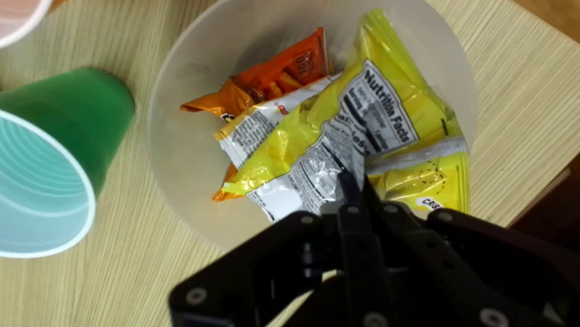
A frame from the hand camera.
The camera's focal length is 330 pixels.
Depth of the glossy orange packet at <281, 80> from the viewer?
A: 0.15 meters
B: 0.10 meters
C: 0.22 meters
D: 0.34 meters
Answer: C
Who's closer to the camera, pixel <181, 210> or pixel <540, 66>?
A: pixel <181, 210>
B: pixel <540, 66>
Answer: A
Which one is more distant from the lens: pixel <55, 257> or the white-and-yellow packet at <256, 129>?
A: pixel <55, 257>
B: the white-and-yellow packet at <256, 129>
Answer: A
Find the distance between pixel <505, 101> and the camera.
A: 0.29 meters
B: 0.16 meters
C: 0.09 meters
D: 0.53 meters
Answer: A
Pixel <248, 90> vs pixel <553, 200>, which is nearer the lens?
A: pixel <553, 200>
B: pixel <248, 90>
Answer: B
